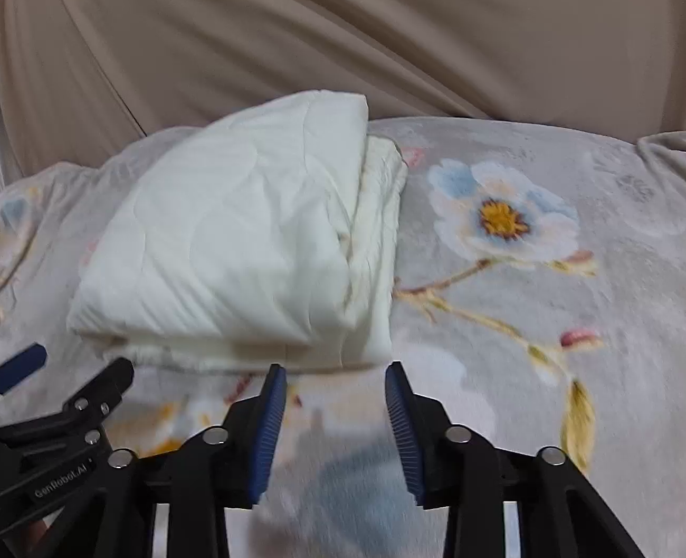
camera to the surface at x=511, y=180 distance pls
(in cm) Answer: 33.9 centimetres
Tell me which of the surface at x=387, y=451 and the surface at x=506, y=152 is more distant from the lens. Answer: The surface at x=506, y=152
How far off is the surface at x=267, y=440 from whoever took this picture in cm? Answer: 8.5 centimetres
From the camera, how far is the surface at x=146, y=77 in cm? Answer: 43.4 centimetres
